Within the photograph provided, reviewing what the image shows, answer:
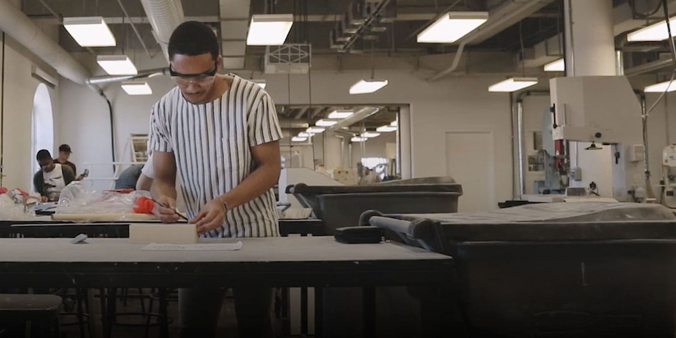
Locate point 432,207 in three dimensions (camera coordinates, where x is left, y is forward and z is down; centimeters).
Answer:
(-44, 270, 18)

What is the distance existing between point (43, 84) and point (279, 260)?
8.85m

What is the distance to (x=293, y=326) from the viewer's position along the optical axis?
10.8 feet

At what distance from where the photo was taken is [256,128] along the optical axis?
160 centimetres

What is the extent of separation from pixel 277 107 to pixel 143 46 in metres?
2.53

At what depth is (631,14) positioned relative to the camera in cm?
686

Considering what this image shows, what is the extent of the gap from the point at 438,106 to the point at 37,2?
20.0ft

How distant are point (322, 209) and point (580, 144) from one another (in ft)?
12.6

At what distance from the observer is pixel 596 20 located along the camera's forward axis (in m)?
5.59

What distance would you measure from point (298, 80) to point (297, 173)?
14.4 feet

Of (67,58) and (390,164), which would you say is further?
(390,164)

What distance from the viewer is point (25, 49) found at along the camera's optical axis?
755 centimetres

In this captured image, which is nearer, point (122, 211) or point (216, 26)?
point (122, 211)

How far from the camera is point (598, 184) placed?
17.8ft

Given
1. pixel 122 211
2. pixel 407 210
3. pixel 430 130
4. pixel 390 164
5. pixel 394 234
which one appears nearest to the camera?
pixel 394 234

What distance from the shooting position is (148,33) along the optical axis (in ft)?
30.0

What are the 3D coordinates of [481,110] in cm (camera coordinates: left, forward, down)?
(-242, 982, -99)

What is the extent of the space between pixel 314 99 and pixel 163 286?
28.3ft

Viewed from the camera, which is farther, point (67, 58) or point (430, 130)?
point (430, 130)

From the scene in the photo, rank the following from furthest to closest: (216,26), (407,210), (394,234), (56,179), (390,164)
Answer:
1. (390,164)
2. (216,26)
3. (56,179)
4. (407,210)
5. (394,234)

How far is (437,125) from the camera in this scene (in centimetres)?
969

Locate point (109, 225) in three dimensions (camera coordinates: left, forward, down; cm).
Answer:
(81, 205, 20)

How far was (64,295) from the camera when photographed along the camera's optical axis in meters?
2.60
